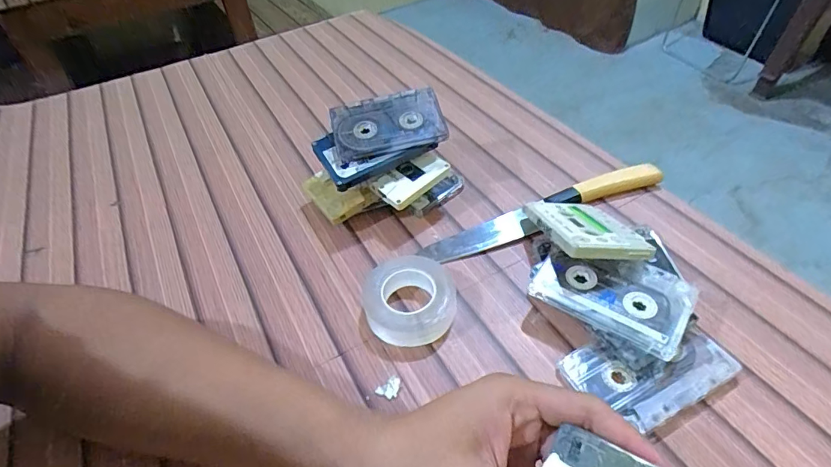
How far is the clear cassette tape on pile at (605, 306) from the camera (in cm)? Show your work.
Opposite edges: (535, 265), (683, 336)
True span across the view: about 11.6 cm
Apparent span = sqrt((683 - 535)^2 + (336 - 265)^2) = 164 px
Focal length: about 460 px
Depth = focal length * true span / apparent span = 460 * 11.6 / 164 = 32.5 cm
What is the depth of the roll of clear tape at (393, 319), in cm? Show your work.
Opposite edges: (361, 301), (456, 301)
True span across the view: about 7.3 cm
Apparent span = 456 - 361 = 95 px
Depth = focal length * true span / apparent span = 460 * 7.3 / 95 = 35.3 cm
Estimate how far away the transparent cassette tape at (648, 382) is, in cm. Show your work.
Opposite edges: (556, 369), (742, 369)
True span across the view: about 12.3 cm
Apparent span = 742 - 556 = 186 px
Depth = focal length * true span / apparent span = 460 * 12.3 / 186 = 30.4 cm
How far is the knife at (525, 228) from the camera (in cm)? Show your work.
Opposite edges: (433, 259), (658, 167)
True span across the view: about 21.7 cm
Apparent span = sqrt((658 - 433)^2 + (259 - 167)^2) = 243 px
Depth = focal length * true span / apparent span = 460 * 21.7 / 243 = 41.1 cm
